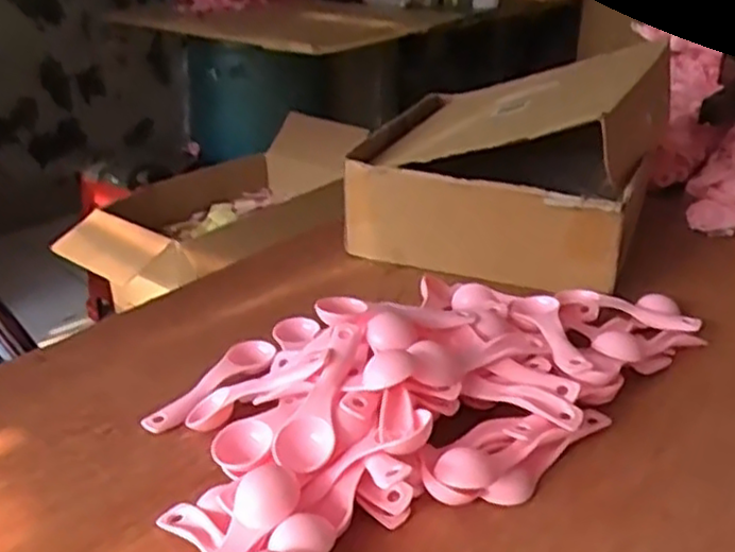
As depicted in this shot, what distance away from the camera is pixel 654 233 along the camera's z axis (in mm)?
790

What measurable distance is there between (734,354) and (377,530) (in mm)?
324

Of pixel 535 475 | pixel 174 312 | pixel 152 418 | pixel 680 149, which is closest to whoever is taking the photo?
pixel 535 475

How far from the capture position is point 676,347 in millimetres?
580

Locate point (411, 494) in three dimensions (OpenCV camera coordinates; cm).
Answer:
(2.5, 12.5, 43.5)

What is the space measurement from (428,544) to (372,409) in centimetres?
8.3

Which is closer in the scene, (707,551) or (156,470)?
(707,551)

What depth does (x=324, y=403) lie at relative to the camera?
455mm

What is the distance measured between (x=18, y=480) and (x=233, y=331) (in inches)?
8.97

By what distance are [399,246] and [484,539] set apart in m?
0.385

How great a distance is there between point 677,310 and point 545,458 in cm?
23.3

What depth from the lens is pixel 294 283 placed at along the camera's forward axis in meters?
0.725

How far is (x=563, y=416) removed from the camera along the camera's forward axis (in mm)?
472

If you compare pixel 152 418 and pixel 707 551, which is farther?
pixel 152 418

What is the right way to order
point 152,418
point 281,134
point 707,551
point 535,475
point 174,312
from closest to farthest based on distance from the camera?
point 707,551 → point 535,475 → point 152,418 → point 174,312 → point 281,134

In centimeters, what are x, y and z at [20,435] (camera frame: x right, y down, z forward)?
(-23.4, 10.8, 51.2)

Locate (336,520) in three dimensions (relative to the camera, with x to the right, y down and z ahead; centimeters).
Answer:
(-1.7, 13.4, 41.5)

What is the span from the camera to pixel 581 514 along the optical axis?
0.433m

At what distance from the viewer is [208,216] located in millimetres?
2448

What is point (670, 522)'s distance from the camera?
0.426 m

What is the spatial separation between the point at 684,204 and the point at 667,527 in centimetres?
49.7

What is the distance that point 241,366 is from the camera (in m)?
0.562

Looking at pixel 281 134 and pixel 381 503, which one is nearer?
pixel 381 503
